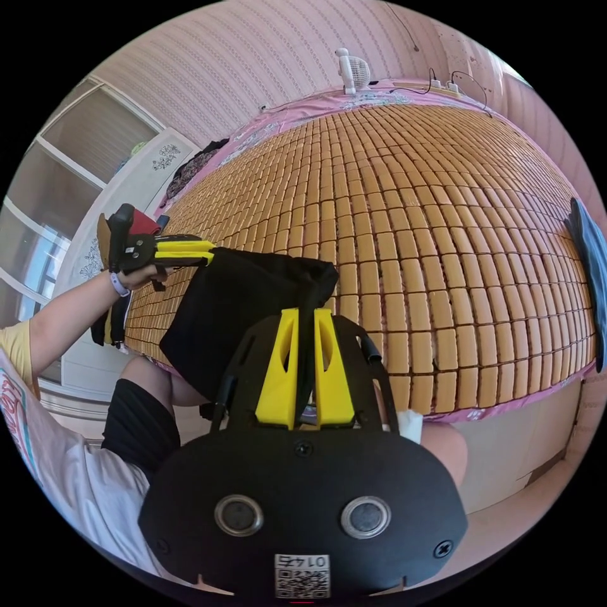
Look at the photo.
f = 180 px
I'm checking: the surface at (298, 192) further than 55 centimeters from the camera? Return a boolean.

false

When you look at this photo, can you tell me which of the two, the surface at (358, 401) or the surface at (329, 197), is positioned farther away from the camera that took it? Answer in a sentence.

The farther one is the surface at (329, 197).

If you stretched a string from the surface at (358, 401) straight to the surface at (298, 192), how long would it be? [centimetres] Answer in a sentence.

They're about 31.9 centimeters apart.

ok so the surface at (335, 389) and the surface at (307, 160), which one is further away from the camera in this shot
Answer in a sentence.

That's the surface at (307, 160).

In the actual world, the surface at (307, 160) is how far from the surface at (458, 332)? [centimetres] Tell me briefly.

About 40.7 centimeters, straight-line.

